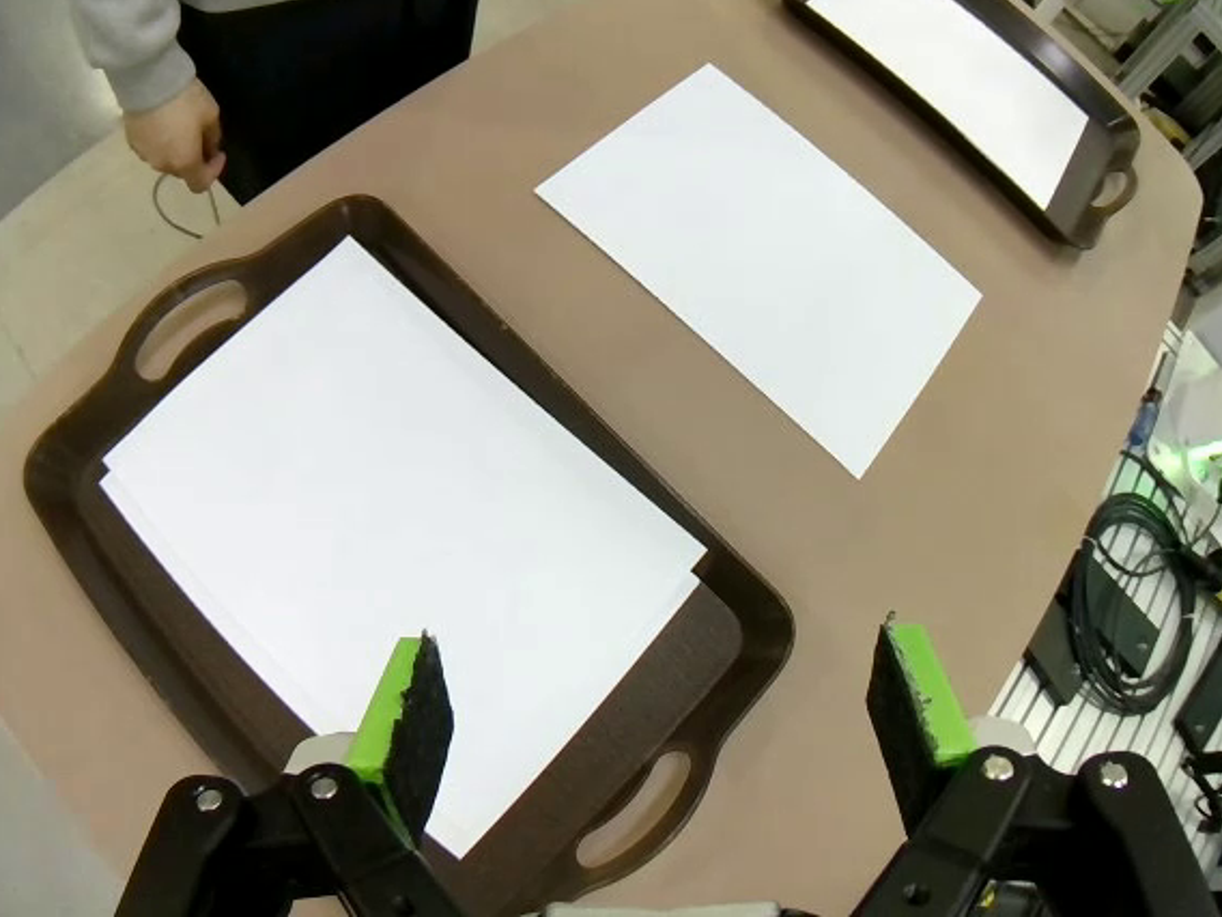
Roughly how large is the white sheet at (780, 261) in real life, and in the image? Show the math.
Physical size ≈ 29.6 cm
Edges: (625, 123), (922, 388)
Size in pixels = √((922 - 625)² + (388 - 123)²) = 398 px
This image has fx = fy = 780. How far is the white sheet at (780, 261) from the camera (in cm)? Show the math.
Depth = focal length × physical size / size in pixels = 780 × 29.6 / 398 = 58.0 cm
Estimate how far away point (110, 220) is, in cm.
133.8
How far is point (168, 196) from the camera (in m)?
1.39
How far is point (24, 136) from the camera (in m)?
1.36
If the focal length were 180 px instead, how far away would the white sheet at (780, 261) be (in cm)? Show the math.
Depth = focal length × physical size / size in pixels = 180 × 29.6 / 398 = 13.4 cm
